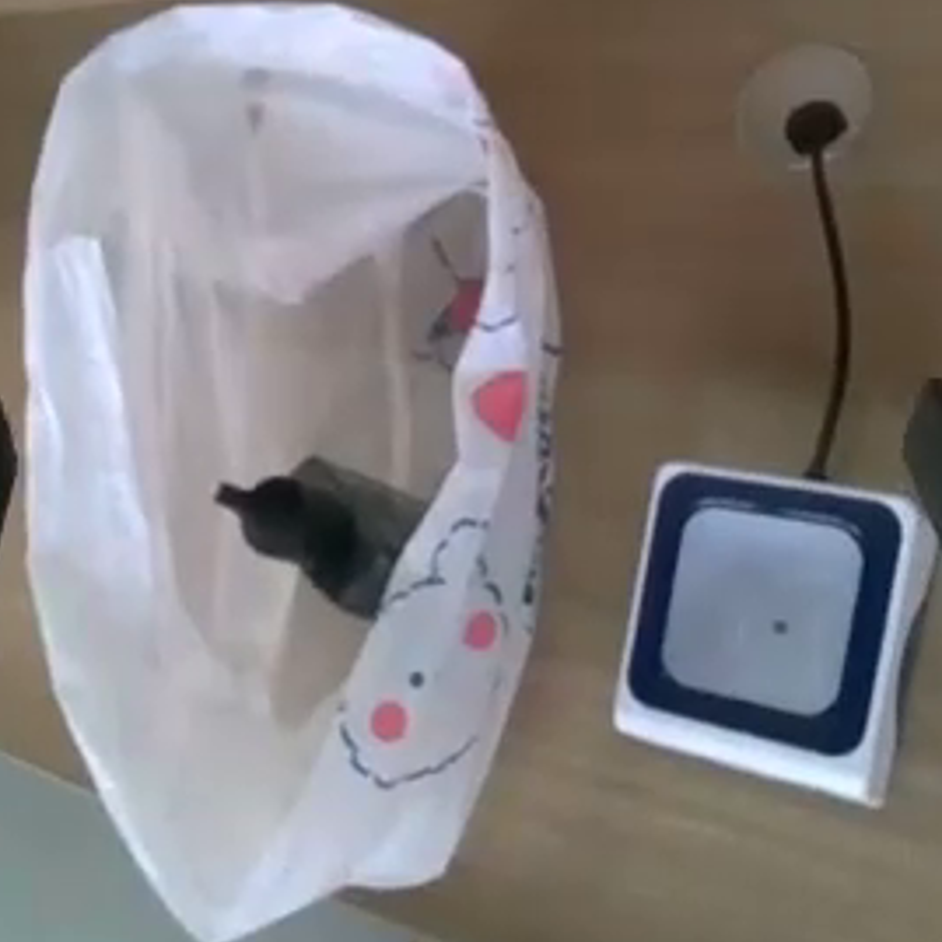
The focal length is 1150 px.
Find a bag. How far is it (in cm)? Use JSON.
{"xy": [285, 232], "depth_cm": 53.1}
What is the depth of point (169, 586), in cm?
48.5
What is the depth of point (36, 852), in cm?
164.7
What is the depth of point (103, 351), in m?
0.45
